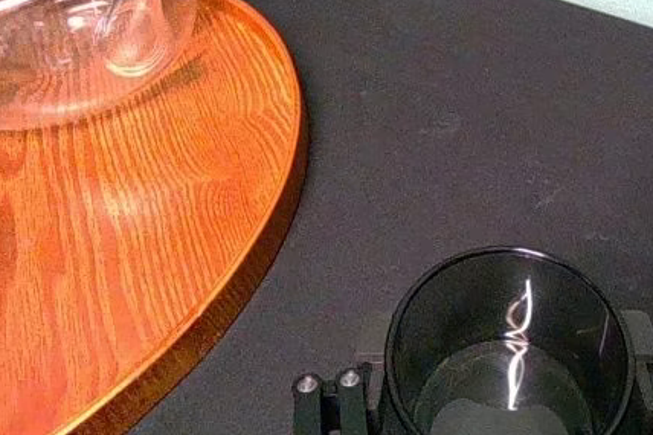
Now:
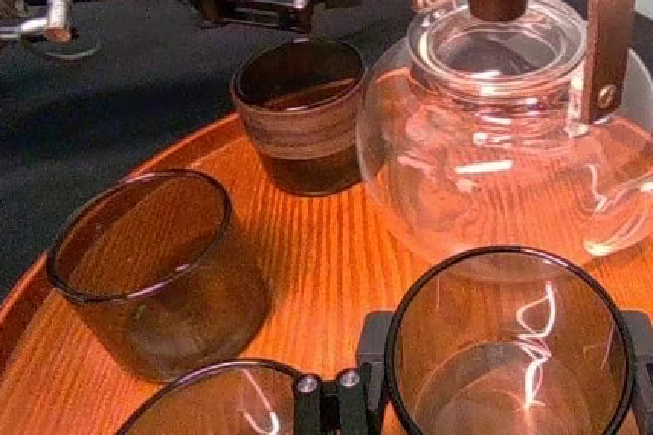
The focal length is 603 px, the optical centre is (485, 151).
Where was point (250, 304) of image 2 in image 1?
out of view
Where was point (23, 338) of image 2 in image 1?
out of view
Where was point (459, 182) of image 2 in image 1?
out of view
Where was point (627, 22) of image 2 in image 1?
out of view
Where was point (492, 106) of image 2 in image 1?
out of view
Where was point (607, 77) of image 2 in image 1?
out of view
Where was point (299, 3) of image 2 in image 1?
out of view
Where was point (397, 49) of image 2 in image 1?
out of view
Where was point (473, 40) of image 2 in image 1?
out of view
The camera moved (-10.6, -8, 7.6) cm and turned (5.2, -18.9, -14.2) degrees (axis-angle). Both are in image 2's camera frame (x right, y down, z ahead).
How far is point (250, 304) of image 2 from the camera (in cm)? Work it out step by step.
Match in image 1: out of view, so can't triangulate
Depth by eye ≈ 25.0 cm
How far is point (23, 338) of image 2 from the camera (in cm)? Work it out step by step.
Match in image 1: out of view, so can't triangulate
Depth by eye ≈ 25.8 cm
